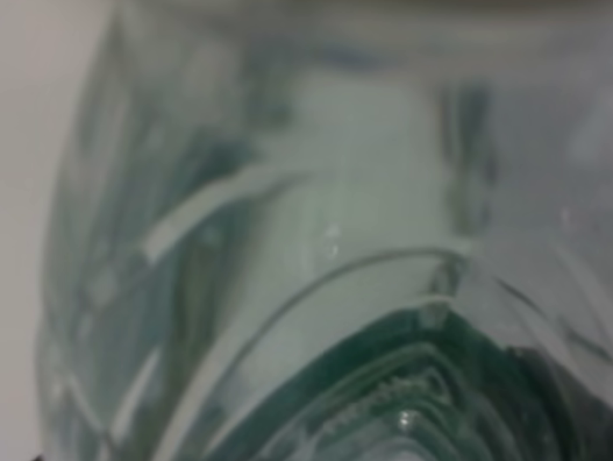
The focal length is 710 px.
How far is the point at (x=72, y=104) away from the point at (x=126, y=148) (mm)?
24

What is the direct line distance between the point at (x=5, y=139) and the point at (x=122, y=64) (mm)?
45

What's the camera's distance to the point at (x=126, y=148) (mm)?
252

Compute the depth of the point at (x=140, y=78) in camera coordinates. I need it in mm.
249

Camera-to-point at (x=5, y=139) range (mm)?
226

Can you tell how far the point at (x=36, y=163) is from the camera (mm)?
236

